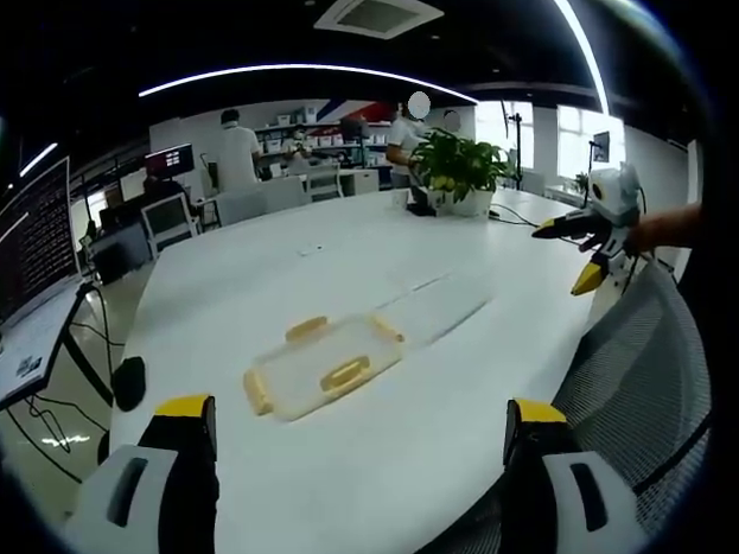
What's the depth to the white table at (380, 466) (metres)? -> Somewhere near 0.176 metres.
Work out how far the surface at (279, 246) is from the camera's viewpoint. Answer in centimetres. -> About 67.3 centimetres.
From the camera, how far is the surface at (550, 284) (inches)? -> The camera is 17.1 inches from the surface at (550, 284).
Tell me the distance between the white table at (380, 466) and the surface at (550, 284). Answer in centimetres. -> ~48.2 centimetres
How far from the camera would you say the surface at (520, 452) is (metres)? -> Looks like 0.060 metres.
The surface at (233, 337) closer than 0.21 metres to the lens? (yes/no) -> no
